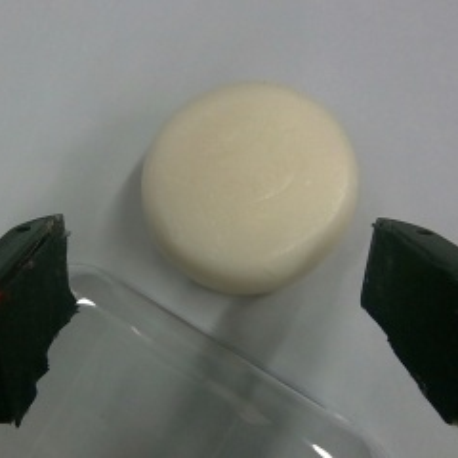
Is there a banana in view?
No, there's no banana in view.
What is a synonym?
A synonym is a word that means the same, or nearly the same, as another word.
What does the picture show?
A smooth, cream-coloured round object sits on a pale surface between two dark gripper fingers, with a clear plastic container in front of it.
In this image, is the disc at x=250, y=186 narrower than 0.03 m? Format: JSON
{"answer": false}
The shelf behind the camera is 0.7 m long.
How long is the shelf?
0.7 m
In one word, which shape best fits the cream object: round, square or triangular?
Round
